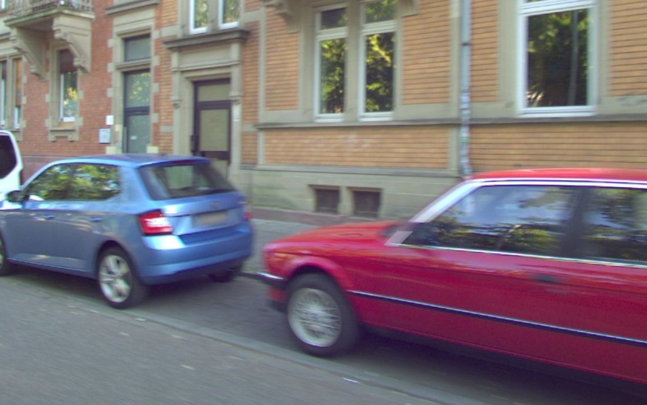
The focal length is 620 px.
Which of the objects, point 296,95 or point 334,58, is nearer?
point 296,95

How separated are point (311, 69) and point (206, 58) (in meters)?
2.69

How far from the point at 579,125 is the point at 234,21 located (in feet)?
22.6

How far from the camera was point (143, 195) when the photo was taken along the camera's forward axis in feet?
18.9

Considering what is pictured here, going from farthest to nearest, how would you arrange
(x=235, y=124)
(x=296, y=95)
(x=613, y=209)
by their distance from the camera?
(x=235, y=124)
(x=296, y=95)
(x=613, y=209)

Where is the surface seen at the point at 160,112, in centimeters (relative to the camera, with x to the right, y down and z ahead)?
(-369, -196, 1359)

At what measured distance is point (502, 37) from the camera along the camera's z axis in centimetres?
924

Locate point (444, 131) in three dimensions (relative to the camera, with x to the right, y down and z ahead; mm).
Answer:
(1811, -1058, 9684)

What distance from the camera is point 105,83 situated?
14.7 m

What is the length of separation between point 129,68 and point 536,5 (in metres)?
9.18

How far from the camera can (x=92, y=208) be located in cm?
604

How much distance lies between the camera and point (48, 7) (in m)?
14.4

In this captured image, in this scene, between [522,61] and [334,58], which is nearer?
[522,61]

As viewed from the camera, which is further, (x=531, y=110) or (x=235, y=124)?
(x=235, y=124)

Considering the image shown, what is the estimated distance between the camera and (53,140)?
16.1m

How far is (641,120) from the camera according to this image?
329 inches

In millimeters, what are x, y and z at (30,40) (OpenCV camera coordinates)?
(-8044, -4260, 15877)

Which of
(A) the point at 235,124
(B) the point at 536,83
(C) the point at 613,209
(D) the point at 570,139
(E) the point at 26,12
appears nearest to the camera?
(C) the point at 613,209

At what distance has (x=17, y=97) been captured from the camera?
1755cm

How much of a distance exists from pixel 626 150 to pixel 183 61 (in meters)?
8.54

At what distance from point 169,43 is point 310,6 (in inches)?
142

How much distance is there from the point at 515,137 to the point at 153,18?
8.52 metres

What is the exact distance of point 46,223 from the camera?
6.47m
